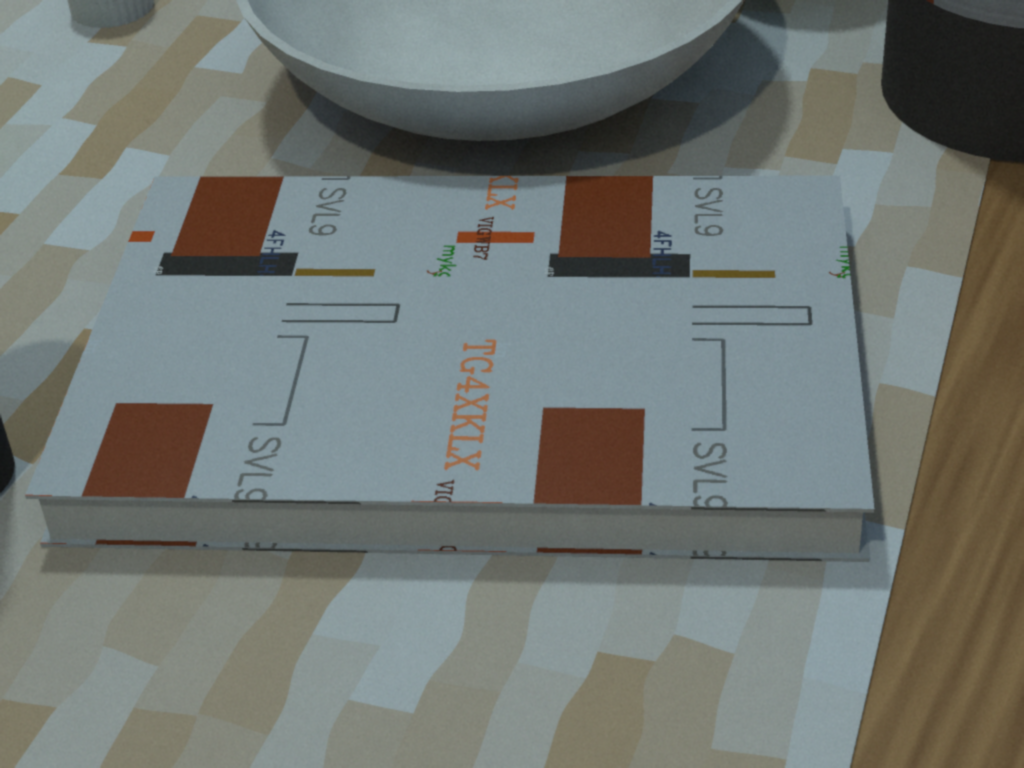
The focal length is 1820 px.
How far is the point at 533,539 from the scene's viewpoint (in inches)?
15.14

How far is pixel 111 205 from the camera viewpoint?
1.626 ft

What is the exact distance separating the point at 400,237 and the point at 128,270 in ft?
0.22

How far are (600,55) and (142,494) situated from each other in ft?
0.72

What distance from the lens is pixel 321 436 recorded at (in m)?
0.40

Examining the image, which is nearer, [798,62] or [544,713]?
[544,713]

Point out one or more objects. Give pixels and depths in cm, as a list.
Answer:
- book (472, 371): 40.9 cm

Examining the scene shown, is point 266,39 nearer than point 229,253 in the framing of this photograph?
No

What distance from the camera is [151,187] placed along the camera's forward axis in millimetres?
473

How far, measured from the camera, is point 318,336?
422mm

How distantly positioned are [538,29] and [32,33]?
160 mm

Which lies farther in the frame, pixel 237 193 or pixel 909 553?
pixel 237 193

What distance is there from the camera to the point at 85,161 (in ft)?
1.68

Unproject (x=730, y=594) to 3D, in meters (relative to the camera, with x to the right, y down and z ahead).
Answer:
(0.045, 0.043, 0.374)

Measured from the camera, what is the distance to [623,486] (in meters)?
0.38

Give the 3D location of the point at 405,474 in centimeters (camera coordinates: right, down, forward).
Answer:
(-2.2, 1.9, 38.4)

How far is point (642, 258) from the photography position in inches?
17.25

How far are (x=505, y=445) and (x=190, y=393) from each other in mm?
74
